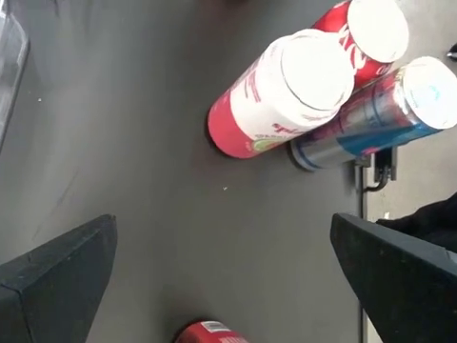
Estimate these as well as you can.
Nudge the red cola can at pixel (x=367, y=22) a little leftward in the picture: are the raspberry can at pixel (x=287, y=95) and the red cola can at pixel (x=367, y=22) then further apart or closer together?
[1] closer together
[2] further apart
1
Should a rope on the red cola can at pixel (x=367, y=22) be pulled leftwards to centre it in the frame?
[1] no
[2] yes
2
